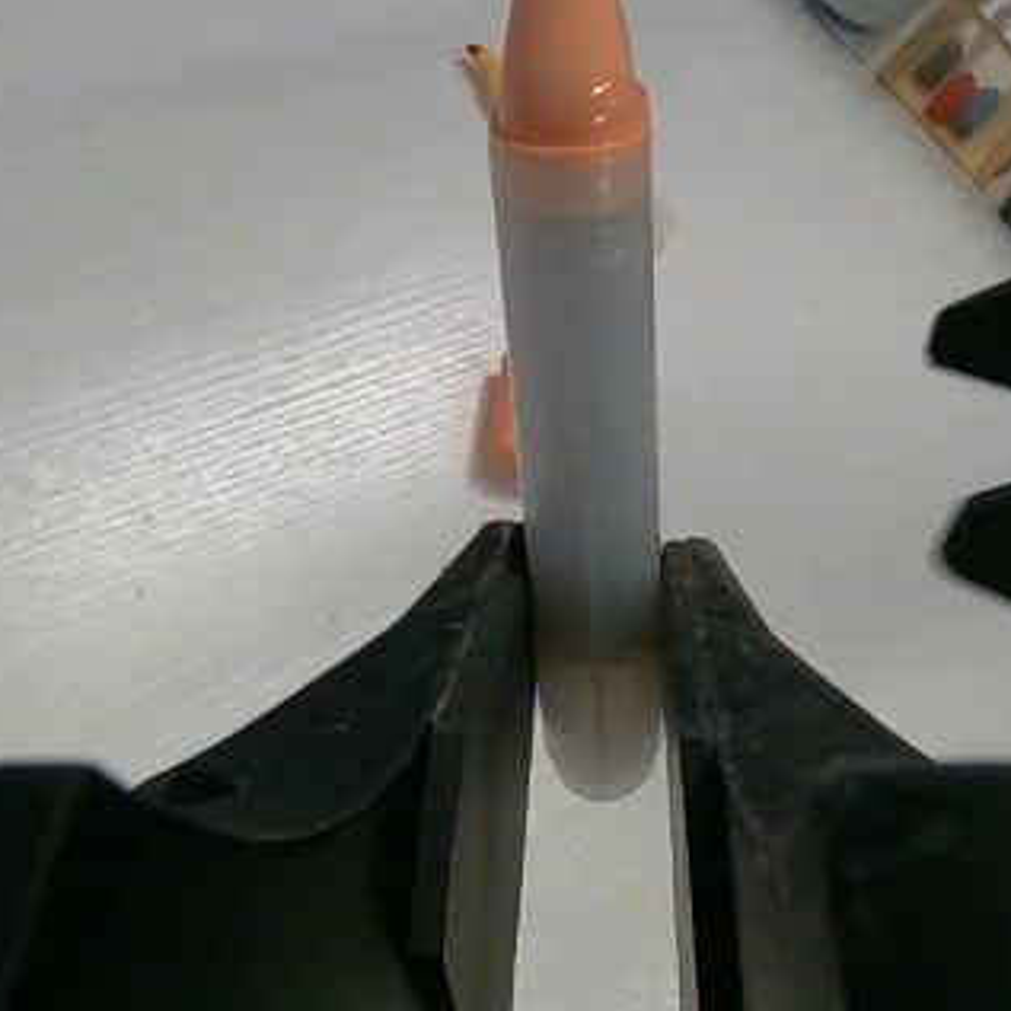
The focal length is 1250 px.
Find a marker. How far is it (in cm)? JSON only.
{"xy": [572, 129], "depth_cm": 10.4}
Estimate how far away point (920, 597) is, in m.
0.474
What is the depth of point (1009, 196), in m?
0.575
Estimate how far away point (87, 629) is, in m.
0.338
